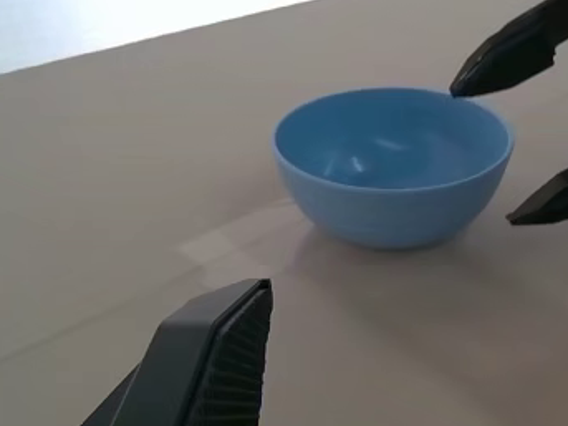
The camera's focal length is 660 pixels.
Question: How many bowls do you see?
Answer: Just one.

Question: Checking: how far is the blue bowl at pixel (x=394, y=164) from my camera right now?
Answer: Approx. 39.9 cm.

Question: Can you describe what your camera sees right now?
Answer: I see a plain, light-coloured surface with an empty blue bowl sitting upright on it. Dark gripper fingers reach into view from the lower left and the right side. A bright, pale area shows in the upper left corner.

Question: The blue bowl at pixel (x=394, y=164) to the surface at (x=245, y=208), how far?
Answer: Approx. 9.4 cm.

